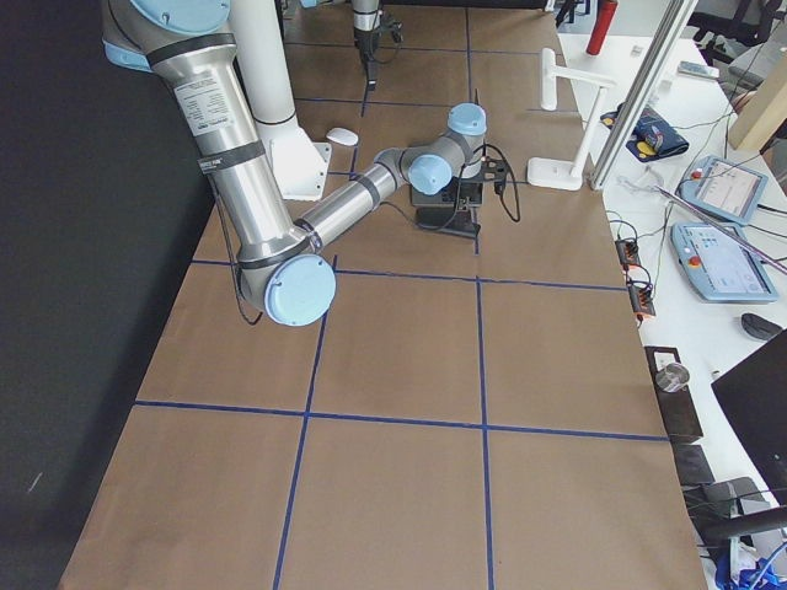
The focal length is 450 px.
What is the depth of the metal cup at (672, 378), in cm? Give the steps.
Edges: (662, 367), (683, 388)
Physical span ≈ 6.8 cm
Apparent span = √((683 − 662)² + (388 − 367)²) = 30 px
Depth = focal length × physical span / apparent span = 450 × 6.8 / 30 = 102.0 cm
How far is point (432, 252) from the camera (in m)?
1.29
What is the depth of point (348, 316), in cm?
117.4
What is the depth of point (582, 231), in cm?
134.1
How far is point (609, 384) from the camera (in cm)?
106.5
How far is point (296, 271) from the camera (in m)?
0.68
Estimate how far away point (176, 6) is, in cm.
52.4
